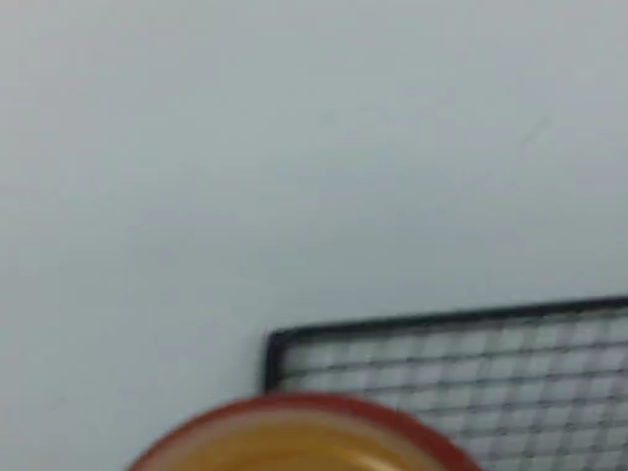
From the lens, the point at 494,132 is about 35.4 cm away.
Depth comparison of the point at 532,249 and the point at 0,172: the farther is the point at 532,249.
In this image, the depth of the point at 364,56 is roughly 32.9 cm.
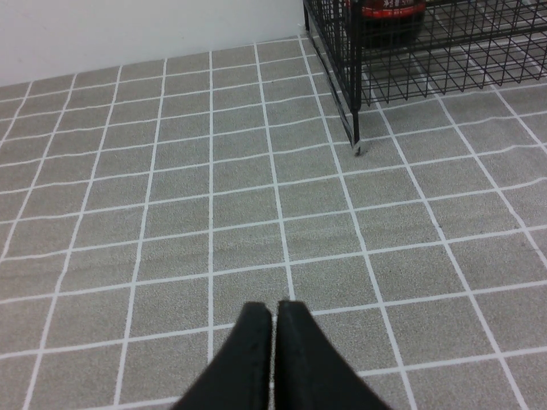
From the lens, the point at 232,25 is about 54.8 cm away.
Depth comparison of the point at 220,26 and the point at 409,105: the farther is the point at 220,26.
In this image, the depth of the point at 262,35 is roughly 55.9 cm.
